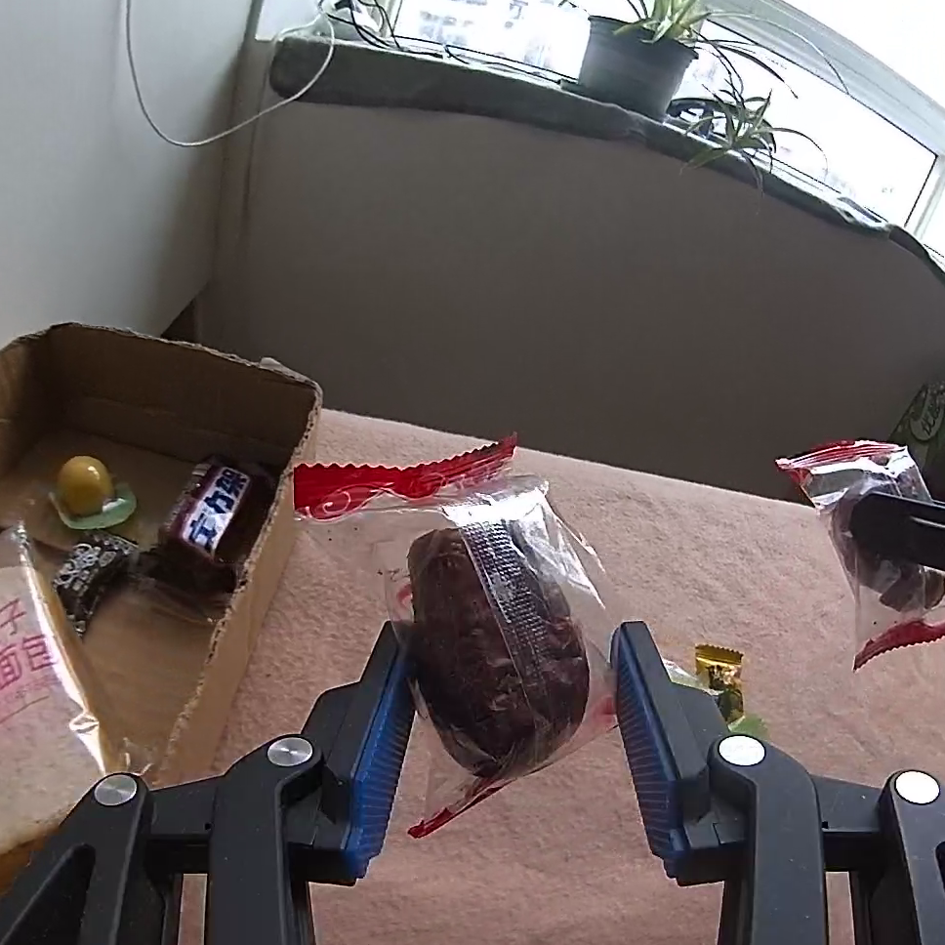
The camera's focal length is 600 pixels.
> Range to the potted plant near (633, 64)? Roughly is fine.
24 inches
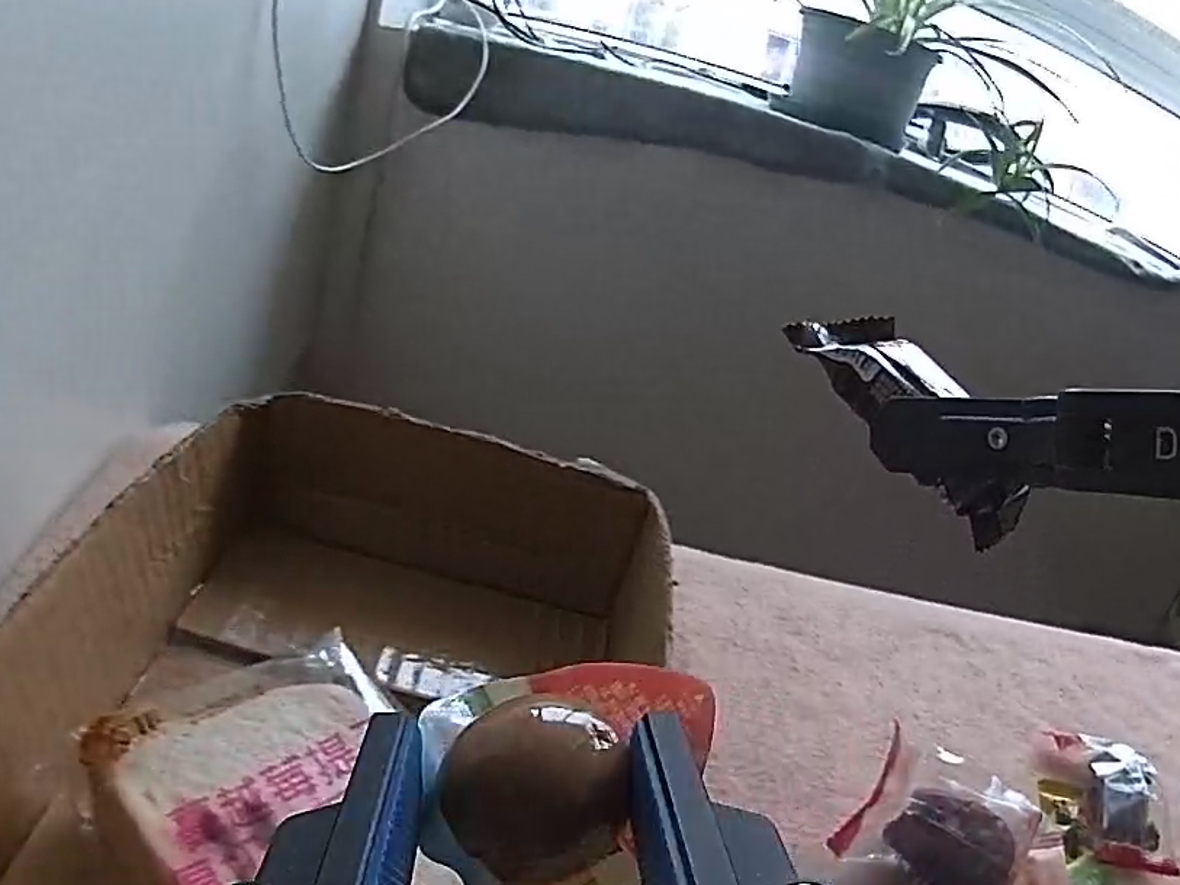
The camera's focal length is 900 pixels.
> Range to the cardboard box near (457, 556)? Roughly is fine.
14 inches
